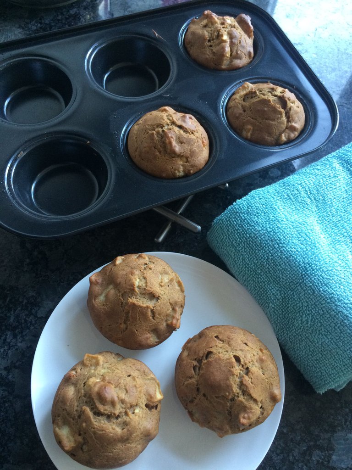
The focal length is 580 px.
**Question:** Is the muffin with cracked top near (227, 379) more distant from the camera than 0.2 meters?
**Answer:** Yes

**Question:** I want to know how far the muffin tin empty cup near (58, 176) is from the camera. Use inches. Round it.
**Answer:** 19 inches

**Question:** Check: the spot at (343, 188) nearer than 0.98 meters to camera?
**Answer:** Yes

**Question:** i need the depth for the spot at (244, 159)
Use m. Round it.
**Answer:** 0.46 meters

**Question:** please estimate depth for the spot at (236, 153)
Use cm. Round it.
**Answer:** 47 centimeters

